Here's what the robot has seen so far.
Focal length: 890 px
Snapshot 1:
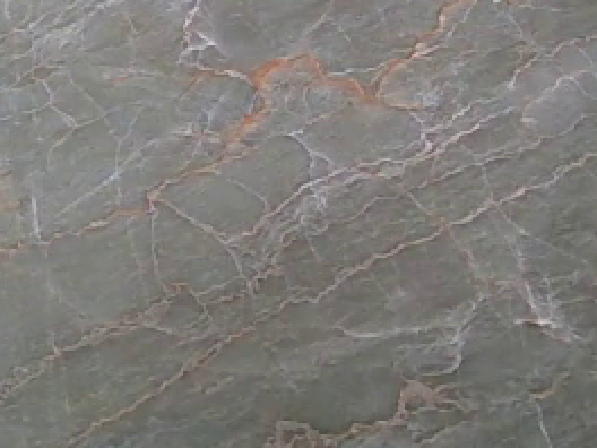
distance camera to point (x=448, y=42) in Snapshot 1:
0.203 metres
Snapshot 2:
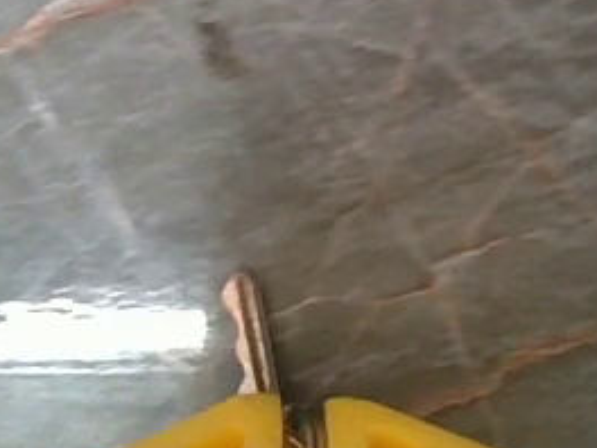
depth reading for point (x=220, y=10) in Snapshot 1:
0.217 metres
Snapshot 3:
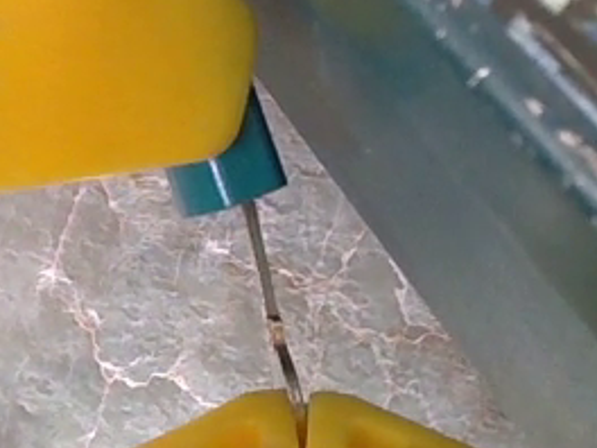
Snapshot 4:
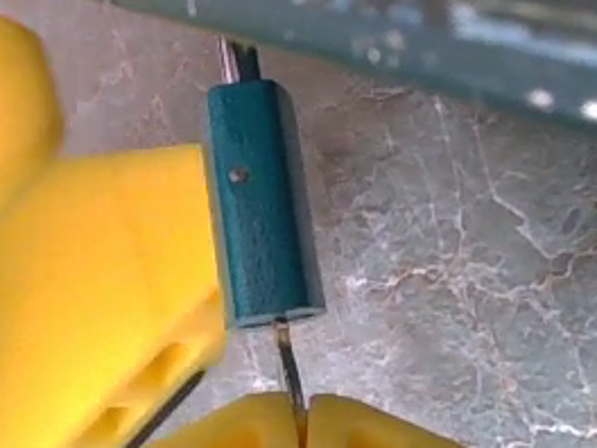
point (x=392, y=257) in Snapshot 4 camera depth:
0.146 metres
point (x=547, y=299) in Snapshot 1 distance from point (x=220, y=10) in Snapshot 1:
0.107 metres
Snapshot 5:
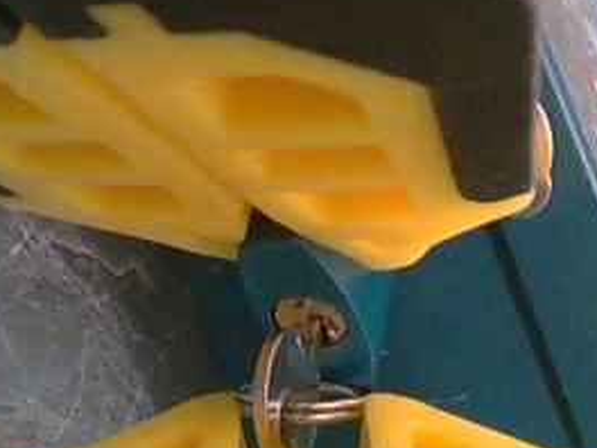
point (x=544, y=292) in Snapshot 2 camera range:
0.088 metres
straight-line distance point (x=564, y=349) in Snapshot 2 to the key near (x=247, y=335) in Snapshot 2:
0.032 metres
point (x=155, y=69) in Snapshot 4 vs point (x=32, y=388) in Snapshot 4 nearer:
point (x=32, y=388) in Snapshot 4
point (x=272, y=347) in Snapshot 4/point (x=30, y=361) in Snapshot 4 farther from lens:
point (x=272, y=347) in Snapshot 4
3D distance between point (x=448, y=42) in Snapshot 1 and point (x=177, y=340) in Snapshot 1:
0.092 metres
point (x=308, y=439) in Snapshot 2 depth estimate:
0.095 metres
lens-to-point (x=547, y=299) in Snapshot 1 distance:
0.168 metres
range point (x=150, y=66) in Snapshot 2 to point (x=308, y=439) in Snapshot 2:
0.042 metres
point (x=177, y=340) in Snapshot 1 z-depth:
0.174 metres
